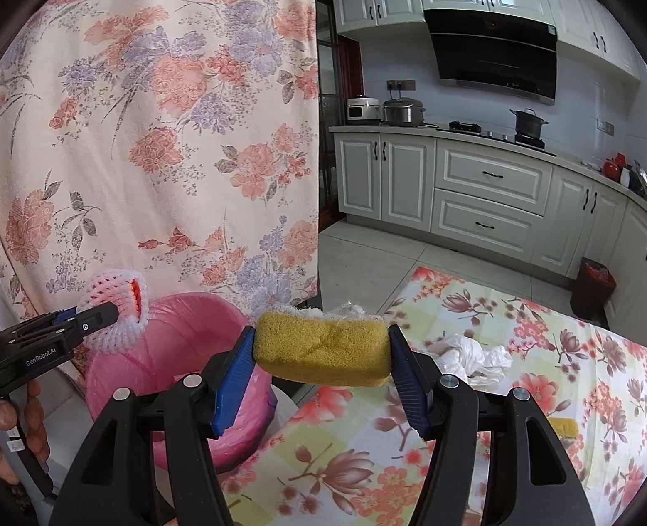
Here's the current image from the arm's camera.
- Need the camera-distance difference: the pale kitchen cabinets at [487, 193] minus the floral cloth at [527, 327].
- 95.1 centimeters
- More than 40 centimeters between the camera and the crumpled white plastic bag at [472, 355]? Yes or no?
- no
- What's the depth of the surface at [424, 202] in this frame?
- 154.9 centimeters
